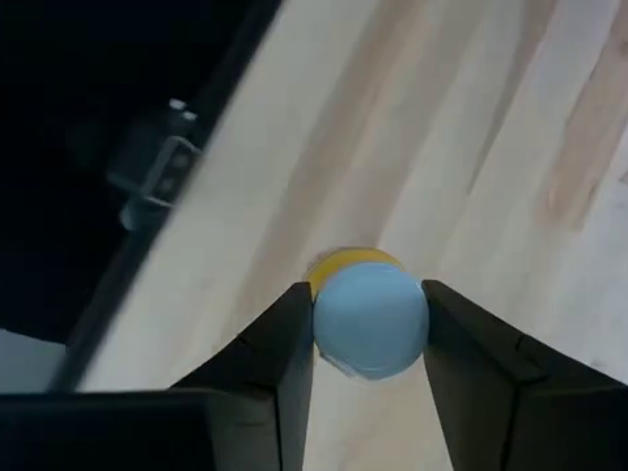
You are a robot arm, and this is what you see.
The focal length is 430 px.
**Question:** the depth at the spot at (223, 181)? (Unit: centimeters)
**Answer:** ~30.8 centimetres.

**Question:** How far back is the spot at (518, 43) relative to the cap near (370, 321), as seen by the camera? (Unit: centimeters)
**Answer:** ~21.4 centimetres.

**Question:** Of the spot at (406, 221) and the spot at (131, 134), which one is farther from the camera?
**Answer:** The spot at (406, 221).

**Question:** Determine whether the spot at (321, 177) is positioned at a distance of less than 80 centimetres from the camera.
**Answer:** Yes.

